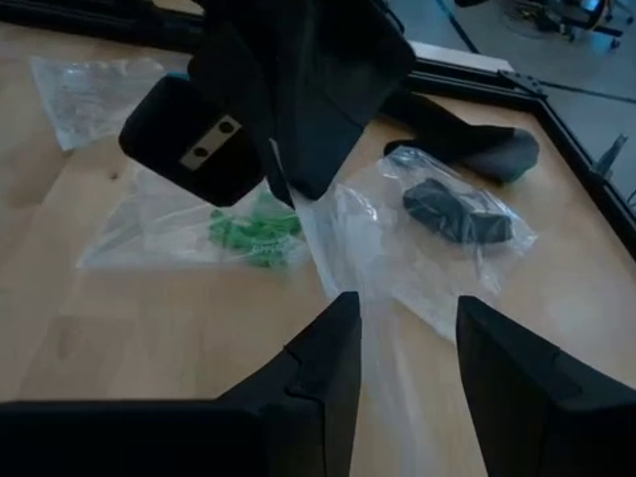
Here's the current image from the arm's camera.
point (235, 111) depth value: 16.6 centimetres
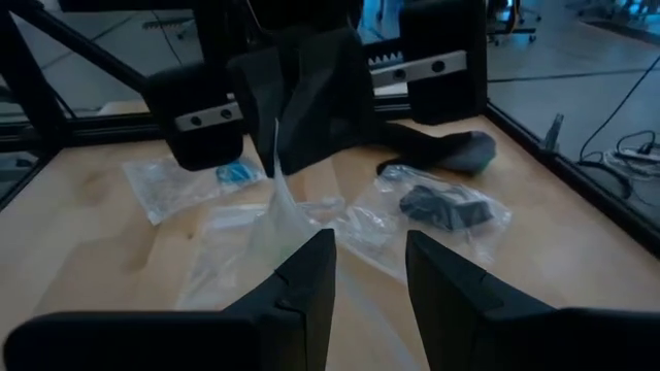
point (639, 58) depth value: 311.3 centimetres
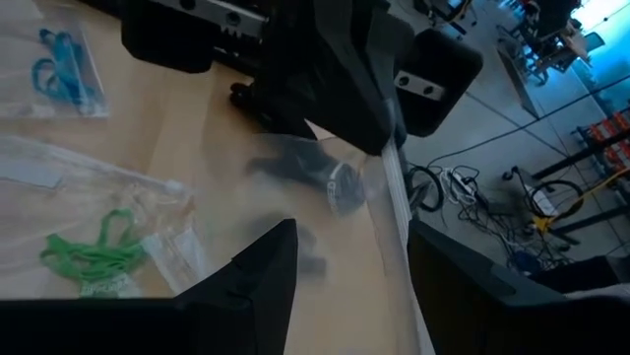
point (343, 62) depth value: 13.0 centimetres
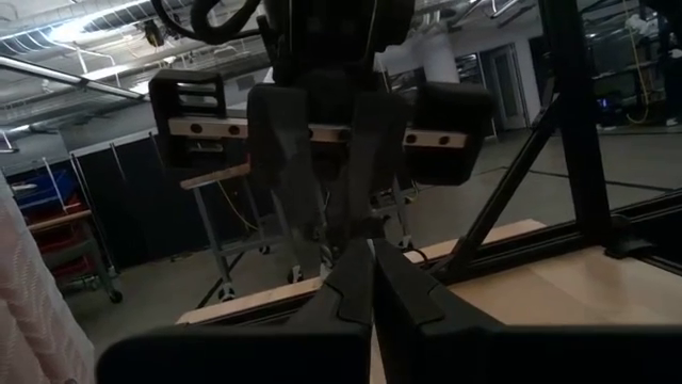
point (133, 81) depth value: 450.5 centimetres
